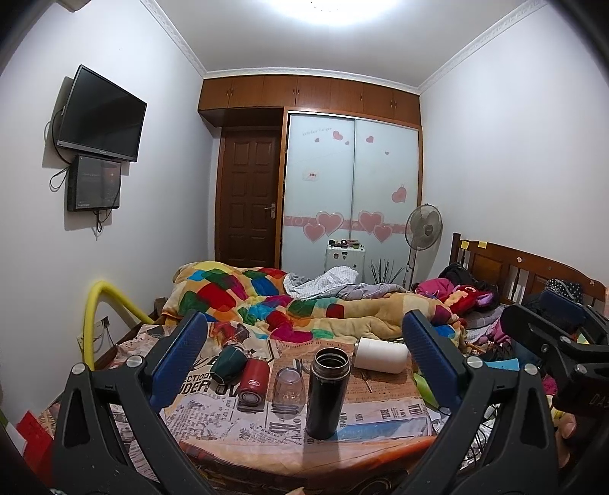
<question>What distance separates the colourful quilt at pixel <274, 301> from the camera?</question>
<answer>111.8 cm</answer>
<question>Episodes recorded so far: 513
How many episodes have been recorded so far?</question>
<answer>513 episodes</answer>
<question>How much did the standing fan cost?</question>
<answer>The photo can't tell us what the fan cost.</answer>
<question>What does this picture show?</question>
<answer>A cluttered bedroom with a colourful quilt on the bed, a wall-mounted screen, a standing fan, and several cups and bottles on a newspaper-print surface in front of robot grippers.</answer>
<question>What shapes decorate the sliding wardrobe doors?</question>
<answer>Pink hearts</answer>
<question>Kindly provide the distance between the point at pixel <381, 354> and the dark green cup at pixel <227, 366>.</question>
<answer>37.3 cm</answer>
